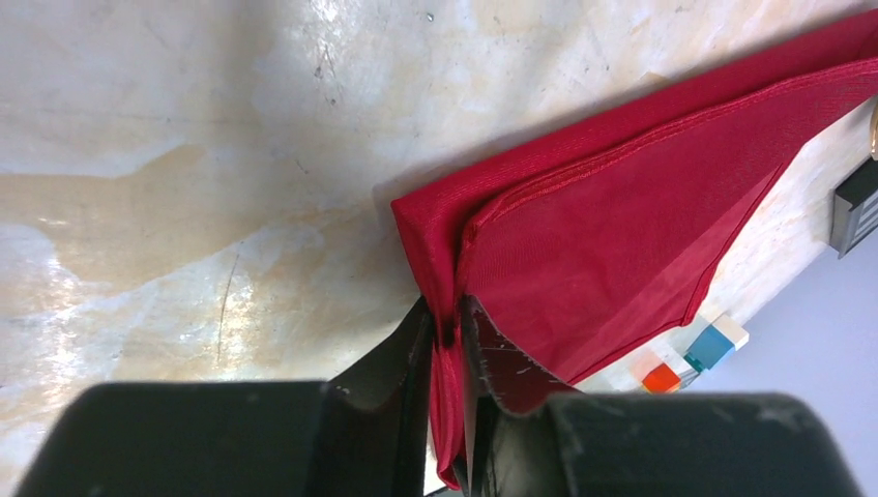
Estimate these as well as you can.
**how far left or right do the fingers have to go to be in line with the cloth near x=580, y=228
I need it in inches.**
Right: 2.0 inches

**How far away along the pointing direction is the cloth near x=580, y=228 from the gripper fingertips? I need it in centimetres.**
3.1 centimetres

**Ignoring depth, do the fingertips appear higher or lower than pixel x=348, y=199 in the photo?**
Lower

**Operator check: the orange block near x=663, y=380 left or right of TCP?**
Right

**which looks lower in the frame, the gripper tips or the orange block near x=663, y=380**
The orange block near x=663, y=380

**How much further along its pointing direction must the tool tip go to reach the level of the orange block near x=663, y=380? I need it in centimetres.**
12.6 centimetres

